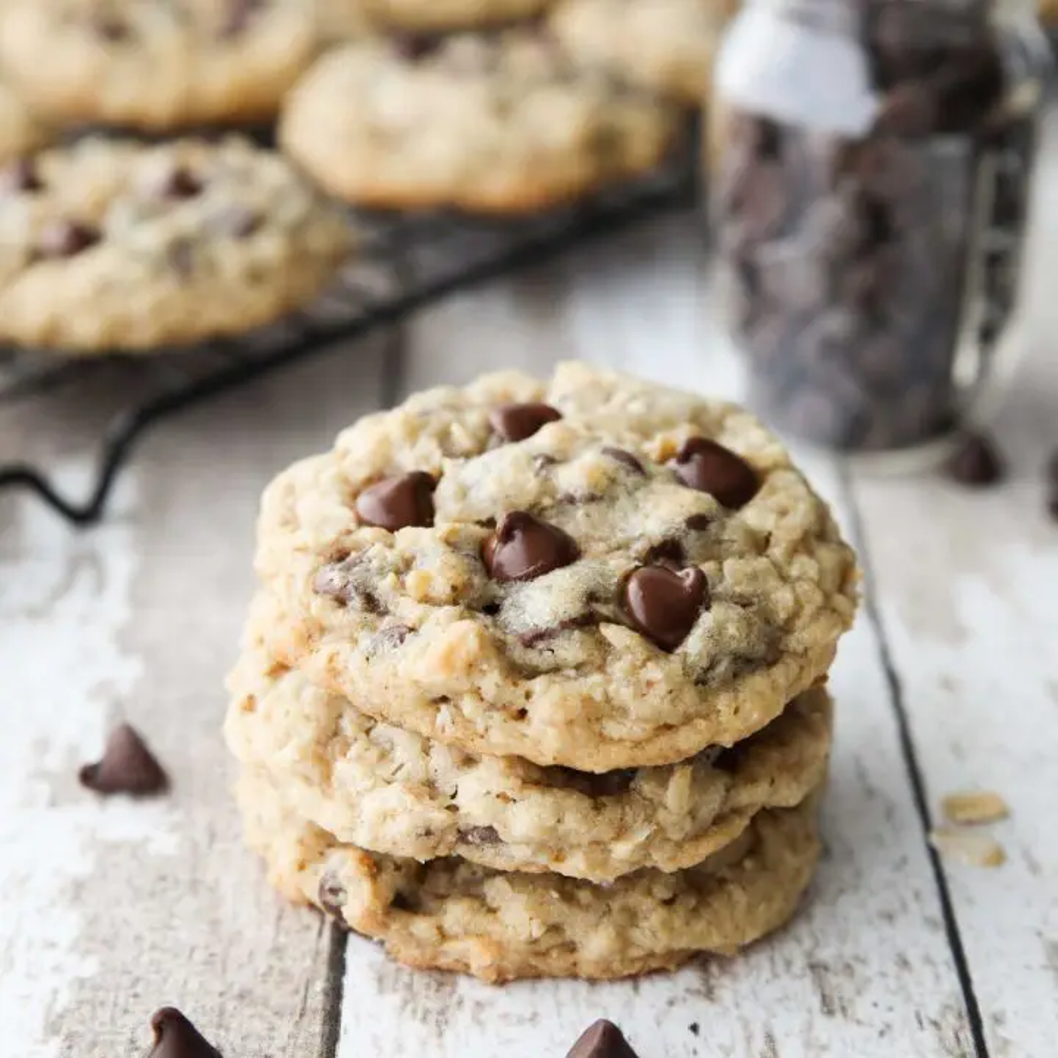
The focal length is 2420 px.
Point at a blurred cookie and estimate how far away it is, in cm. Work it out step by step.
Position in the image: (468, 124)
Opposite edges: (282, 121), (673, 130)
Apparent size = √((673 − 282)² + (130 − 121)²) = 391 px
Actual size ≈ 7.9 cm
Distance from the camera = focal length × actual size ÷ apparent size = 2420 × 7.9 ÷ 391 = 48.9 cm
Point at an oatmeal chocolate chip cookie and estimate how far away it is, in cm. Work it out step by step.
Position in the image: (513, 791)
Opposite edges: (235, 756), (795, 804)
Apparent size = √((795 − 235)² + (804 − 756)²) = 562 px
Actual size ≈ 7.2 cm
Distance from the camera = focal length × actual size ÷ apparent size = 2420 × 7.2 ÷ 562 = 31.0 cm
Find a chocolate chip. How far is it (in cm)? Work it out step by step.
Position in the image: (526, 548)
Opposite edges: (482, 551), (576, 545)
Apparent size = √((576 − 482)² + (551 − 545)²) = 94 px
Actual size ≈ 1.2 cm
Distance from the camera = focal length × actual size ÷ apparent size = 2420 × 1.2 ÷ 94 = 30.9 cm
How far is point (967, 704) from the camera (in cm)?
38.1
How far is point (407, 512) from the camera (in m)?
0.33
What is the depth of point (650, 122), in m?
0.49
